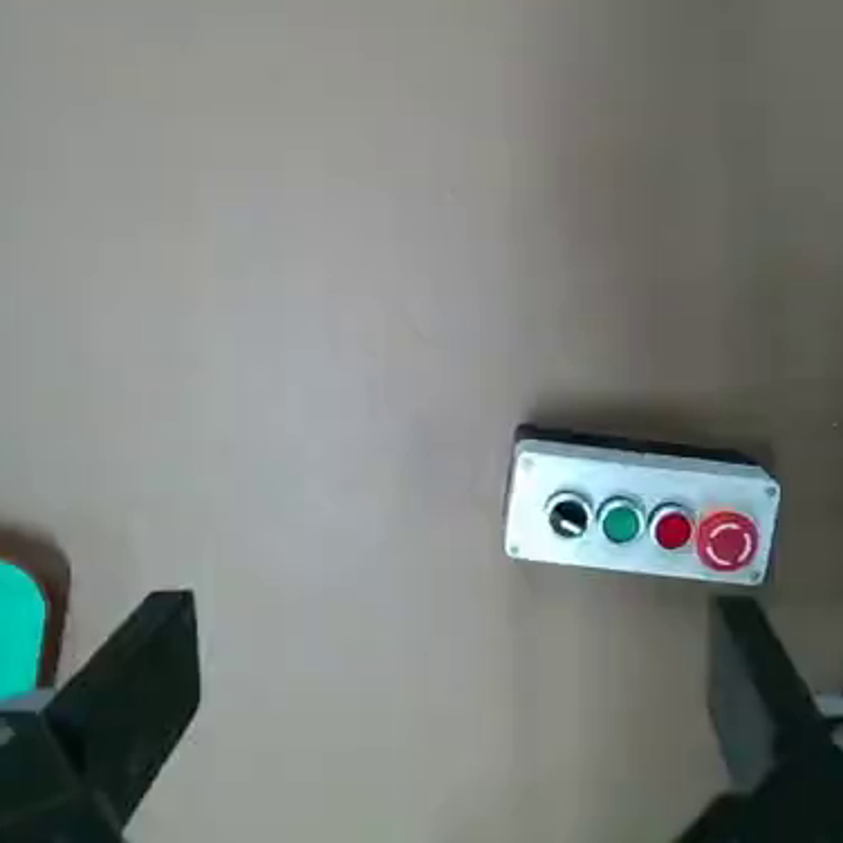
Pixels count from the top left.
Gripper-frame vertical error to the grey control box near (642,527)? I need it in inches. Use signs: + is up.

-4.9

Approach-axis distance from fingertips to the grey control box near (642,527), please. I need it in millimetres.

379

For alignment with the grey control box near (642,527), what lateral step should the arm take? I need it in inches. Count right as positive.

+3.4

